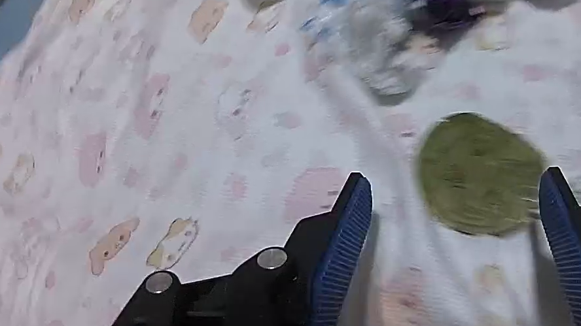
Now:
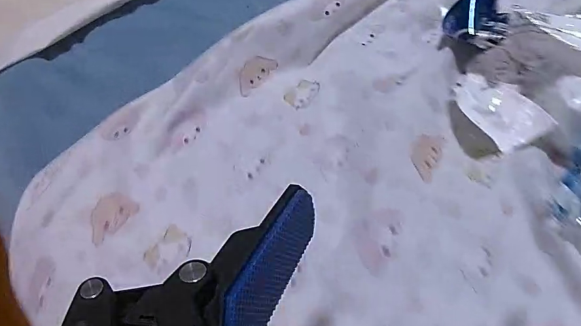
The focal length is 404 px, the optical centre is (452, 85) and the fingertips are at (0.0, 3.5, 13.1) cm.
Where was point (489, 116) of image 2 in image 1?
out of view
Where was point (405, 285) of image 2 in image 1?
[169, 144]
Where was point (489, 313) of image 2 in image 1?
[244, 157]
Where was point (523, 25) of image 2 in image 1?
out of view
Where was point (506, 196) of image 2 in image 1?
[282, 38]
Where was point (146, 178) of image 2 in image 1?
[6, 122]
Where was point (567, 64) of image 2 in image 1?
out of view
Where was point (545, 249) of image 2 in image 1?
[314, 80]
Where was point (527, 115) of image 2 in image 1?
out of view
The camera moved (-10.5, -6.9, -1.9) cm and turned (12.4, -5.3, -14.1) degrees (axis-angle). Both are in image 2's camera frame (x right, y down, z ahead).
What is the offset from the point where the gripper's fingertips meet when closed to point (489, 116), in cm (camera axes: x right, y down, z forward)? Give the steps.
In image 1: out of view, so can't triangulate
Depth ~ 28.6 cm
Right of the camera = (x - centre x) * depth / focal length = (489 - 452) * 28.6 / 404 = 2.6 cm
Down from the camera = (y - centre y) * depth / focal length = (116 - 85) * 28.6 / 404 = 2.2 cm
From the fingertips = (right, down, depth) - fingertips = (2.6, 2.2, 28.6) - (0.0, 3.5, 13.1) = (2.6, -1.3, 15.5) cm
Between the fingers? no
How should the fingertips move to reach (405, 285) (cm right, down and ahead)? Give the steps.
In image 1: (169, 144)
Lens distortion: too large to triangulate
Depth ~ 18.5 cm
Right of the camera ~ -2.4 cm
Down from the camera ~ 10.1 cm
From the fingertips = (right, down, depth) - fingertips = (-2.4, 10.1, 18.5) - (0.0, 3.5, 13.1) = (-2.4, 6.6, 5.4) cm
Between the fingers? no
